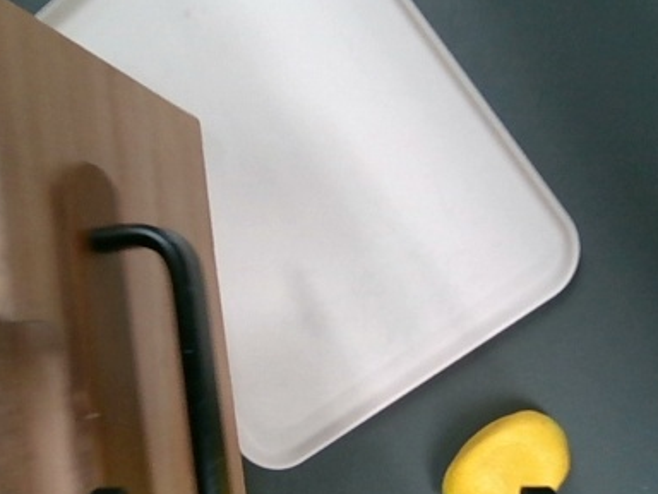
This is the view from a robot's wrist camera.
Looking through the camera, the dark metal bar handle at [199, 426] is about 0.18 metres away.
Looking through the camera, the spot at [312, 187] is about 0.46 metres away.
Looking through the camera, the spot at [84, 378] is about 0.17 metres away.
Looking through the camera, the spot at [35, 57] is about 0.18 metres away.
Looking through the camera, the spot at [100, 335] is about 0.18 metres away.
Looking through the camera, the spot at [155, 24] is about 0.50 metres away.
In camera coordinates, the spot at [201, 71] has a depth of 0.49 metres.
